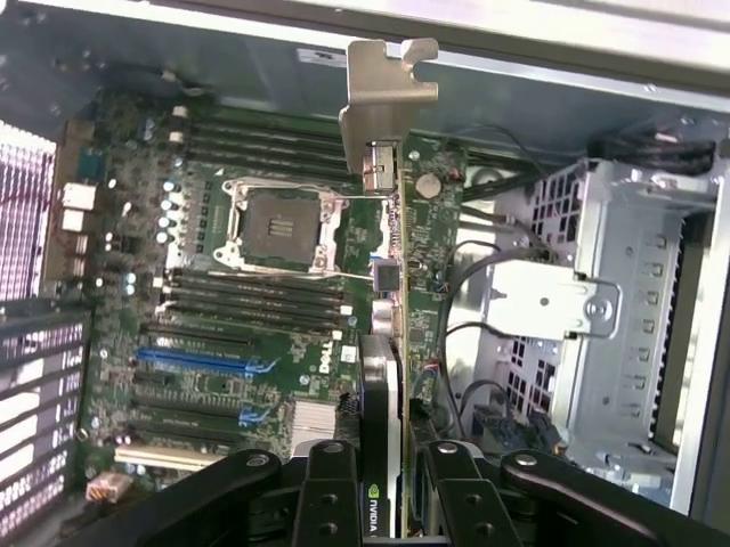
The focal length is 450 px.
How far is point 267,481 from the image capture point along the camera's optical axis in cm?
9.3

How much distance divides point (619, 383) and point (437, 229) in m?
0.172

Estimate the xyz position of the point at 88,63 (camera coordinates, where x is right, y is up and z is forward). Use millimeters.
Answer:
(-184, 144, 297)

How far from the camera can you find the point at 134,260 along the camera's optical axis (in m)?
0.363

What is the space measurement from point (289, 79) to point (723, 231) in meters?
0.268

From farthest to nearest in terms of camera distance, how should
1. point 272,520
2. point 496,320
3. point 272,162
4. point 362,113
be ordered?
point 272,162
point 496,320
point 362,113
point 272,520

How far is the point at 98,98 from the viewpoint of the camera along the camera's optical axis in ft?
1.159

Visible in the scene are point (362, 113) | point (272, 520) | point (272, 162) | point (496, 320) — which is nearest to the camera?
point (272, 520)

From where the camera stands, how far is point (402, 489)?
0.446 feet

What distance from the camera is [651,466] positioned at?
262mm

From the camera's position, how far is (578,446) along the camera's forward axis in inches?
10.78

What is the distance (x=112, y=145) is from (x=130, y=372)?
0.608 feet

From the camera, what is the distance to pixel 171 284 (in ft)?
1.180

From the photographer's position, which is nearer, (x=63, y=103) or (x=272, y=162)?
(x=63, y=103)

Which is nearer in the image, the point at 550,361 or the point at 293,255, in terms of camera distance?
the point at 550,361

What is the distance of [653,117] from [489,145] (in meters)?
0.126

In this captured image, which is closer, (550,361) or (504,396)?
(550,361)

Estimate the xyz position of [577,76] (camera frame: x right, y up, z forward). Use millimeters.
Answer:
(107, 101, 223)

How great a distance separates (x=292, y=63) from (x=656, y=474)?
31.9cm

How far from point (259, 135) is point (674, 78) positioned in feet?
0.912

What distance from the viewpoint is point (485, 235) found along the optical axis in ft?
1.260

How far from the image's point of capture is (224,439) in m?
0.368

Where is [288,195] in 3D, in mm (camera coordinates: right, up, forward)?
(-62, 68, 364)
